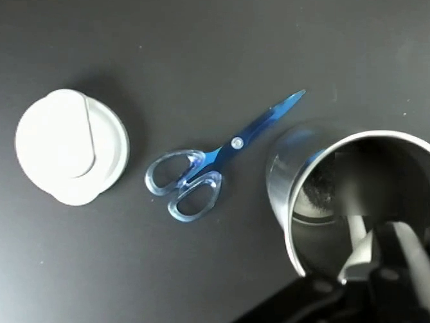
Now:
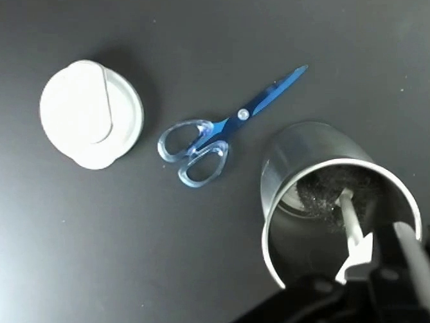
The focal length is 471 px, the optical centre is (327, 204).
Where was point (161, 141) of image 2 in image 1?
[148, 174]
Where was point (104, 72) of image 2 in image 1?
[86, 101]
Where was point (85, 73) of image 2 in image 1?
[65, 101]
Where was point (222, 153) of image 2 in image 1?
[215, 184]
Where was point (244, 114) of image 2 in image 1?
[238, 143]
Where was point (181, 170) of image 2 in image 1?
[171, 203]
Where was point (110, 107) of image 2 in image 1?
[92, 138]
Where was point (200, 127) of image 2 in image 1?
[191, 158]
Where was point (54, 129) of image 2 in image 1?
[31, 163]
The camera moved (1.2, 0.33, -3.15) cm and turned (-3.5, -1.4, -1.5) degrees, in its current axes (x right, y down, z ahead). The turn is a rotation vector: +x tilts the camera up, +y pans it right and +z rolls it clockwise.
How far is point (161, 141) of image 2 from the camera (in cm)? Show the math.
Same point in image 1: (148, 174)
Lens distortion: small
With the camera's turn undone = (148, 174) rotated by (3.5, 1.4, 1.5) degrees = (161, 141)
Disparity in x = 161 - 161 = 0 px, too small to triangulate
Depth by eye ~ 44.9 cm
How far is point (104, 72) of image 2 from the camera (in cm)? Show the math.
Same point in image 1: (86, 101)
Lens distortion: small
With the camera's turn undone = (86, 101) rotated by (3.5, 1.4, 1.5) degrees = (100, 66)
Disparity in y = 66 - 72 = -6 px, too small to triangulate
Depth by eye ~ 42.0 cm
